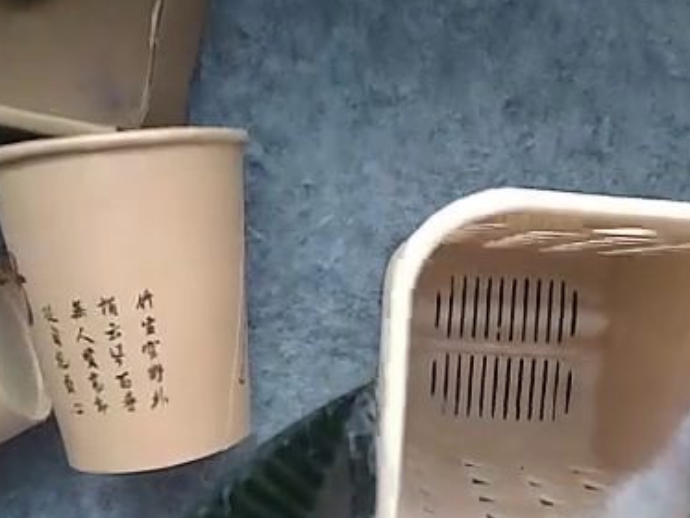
**Question:** Distance of the box located at 17,23 from the lens, in mm?
**Answer:** 285 mm

**Question:** How far does pixel 681,13 lie from the point of view of this shot, in mm?
**Answer:** 279 mm

**Question:** Estimate the distance from the camera to pixel 12,504. (Unit: mm)
**Answer:** 282 mm

**Question:** What's the depth to pixel 618,380, in mm?
**Answer:** 246 mm

**Question:** What distance is pixel 518,365 from the camera at, in mm?
**Answer:** 266 mm

**Question:** What's the depth of pixel 478,435 in this frame, in mm?
**Answer:** 262 mm

**Question:** How far away from the viewer does pixel 91,87 sit, in mm?
**Answer:** 285 mm

**Question:** Is the separation between pixel 511,91 and the camera under 200 mm? Reply YES or NO.
**Answer:** NO

